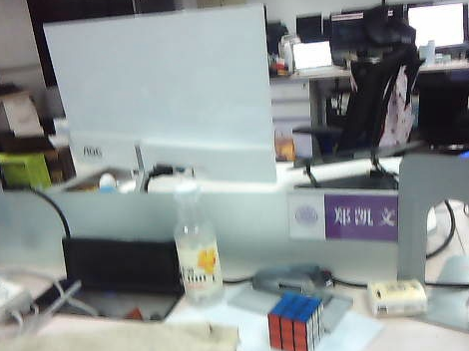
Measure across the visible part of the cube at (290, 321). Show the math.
True size ≈ 8.3 cm
Edges: (267, 315), (322, 330)
Size in pixels = √((322 − 267)² + (330 − 315)²) = 57 px
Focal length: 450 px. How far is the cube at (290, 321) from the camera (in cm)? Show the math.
Distance = focal length × true size ÷ size in pixels = 450 × 8.3 ÷ 57 = 65.5 cm
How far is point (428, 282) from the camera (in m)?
0.755
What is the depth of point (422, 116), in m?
3.739
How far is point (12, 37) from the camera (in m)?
4.633
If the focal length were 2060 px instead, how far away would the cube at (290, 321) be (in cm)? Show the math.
Distance = focal length × true size ÷ size in pixels = 2060 × 8.3 ÷ 57 = 300.0 cm
